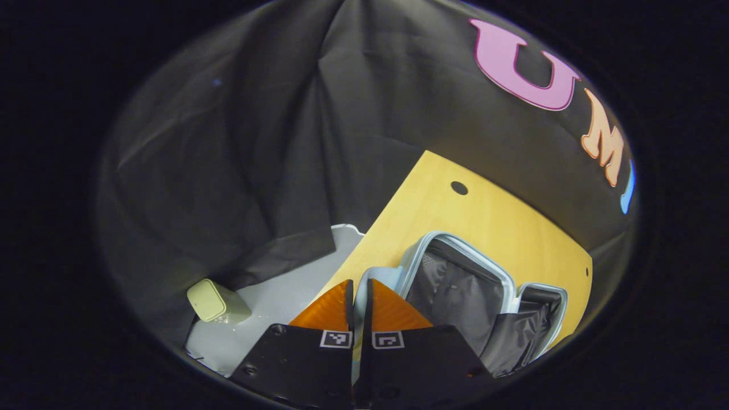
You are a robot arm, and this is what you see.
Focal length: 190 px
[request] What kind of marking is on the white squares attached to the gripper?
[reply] Black-and-white square marker patterns
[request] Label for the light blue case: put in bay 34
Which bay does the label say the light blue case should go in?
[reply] The label says it should go in bay 34.
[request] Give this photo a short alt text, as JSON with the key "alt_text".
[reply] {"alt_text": "Wide-angle view from a gripper with orange fingers above a table, with dark cloth and colourful letters behind"}
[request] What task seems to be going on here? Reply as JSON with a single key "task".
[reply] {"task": "using a gripper to handle an open, dark-lined case on a table"}
[request] What is the distance between the camera and the spot at x=455, y=285? Measure in inches. Digits only.
[reply] 9.2
[request] Let me know the depth of pixel x=255, y=323. Measure in inches. Digits only.
[reply] 23.9
